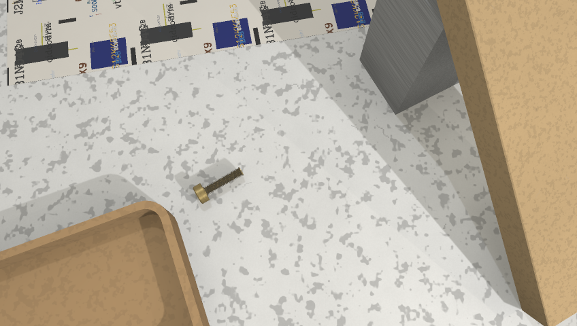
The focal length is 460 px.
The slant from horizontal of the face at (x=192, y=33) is 0°.
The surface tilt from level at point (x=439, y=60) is 90°.
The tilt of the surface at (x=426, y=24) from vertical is 0°.
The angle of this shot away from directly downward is 18°.
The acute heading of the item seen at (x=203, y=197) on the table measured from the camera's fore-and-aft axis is 59°.
